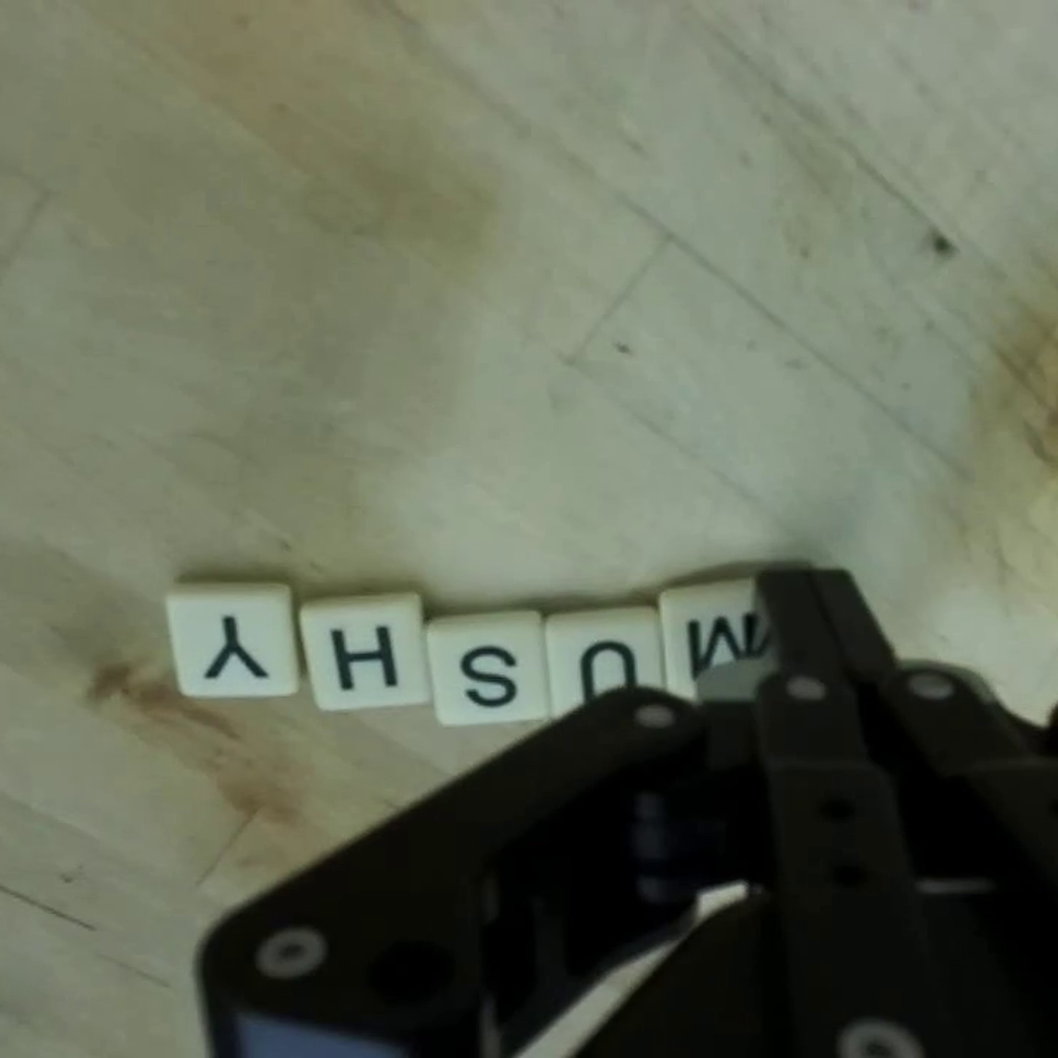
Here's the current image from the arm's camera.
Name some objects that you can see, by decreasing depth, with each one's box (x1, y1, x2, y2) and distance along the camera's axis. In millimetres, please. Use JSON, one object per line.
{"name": "white letter tile", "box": [660, 579, 770, 698], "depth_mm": 173}
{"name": "white letter tile", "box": [545, 607, 664, 716], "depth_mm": 172}
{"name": "white letter tile", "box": [428, 611, 550, 726], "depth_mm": 172}
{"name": "white letter tile", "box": [300, 594, 431, 711], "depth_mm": 169}
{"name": "white letter tile", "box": [166, 583, 300, 698], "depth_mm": 167}

